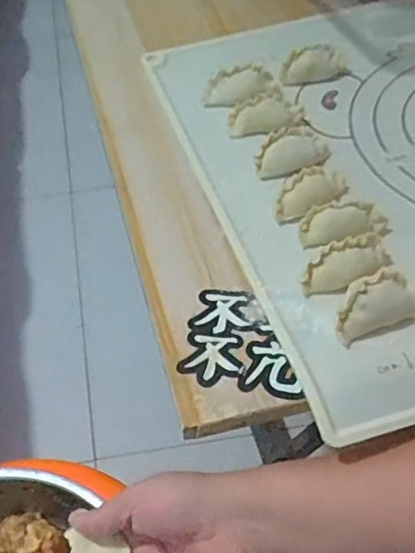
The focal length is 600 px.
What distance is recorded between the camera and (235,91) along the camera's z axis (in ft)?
1.680

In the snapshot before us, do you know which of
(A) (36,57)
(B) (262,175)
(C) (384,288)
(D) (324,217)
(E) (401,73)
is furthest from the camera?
(A) (36,57)

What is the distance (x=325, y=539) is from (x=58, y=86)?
1330 mm

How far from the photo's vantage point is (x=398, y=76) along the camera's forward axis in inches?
21.17

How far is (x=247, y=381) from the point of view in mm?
347

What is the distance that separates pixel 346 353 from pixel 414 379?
0.132 feet

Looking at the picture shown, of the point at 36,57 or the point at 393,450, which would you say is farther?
the point at 36,57

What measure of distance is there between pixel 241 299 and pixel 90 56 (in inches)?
12.33

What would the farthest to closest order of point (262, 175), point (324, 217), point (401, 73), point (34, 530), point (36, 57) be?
point (36, 57)
point (401, 73)
point (262, 175)
point (324, 217)
point (34, 530)

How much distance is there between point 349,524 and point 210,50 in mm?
419

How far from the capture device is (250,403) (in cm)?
33.4

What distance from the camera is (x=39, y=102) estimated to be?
4.956 feet

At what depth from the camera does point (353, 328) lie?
355 mm

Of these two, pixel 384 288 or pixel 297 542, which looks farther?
pixel 384 288

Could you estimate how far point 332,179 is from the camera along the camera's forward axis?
0.442m

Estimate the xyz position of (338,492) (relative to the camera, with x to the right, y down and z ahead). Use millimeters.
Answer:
(73, 120, 326)

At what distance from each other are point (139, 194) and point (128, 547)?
251mm

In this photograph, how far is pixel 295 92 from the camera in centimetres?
53.3

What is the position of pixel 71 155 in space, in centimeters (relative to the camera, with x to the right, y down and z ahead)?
(-29.6, -25.8, 132.8)

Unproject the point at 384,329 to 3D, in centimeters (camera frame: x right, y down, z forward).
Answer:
(10.5, 3.3, 36.1)

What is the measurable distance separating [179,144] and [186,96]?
0.207 feet

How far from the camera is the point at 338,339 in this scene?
356mm

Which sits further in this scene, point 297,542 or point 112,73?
point 112,73
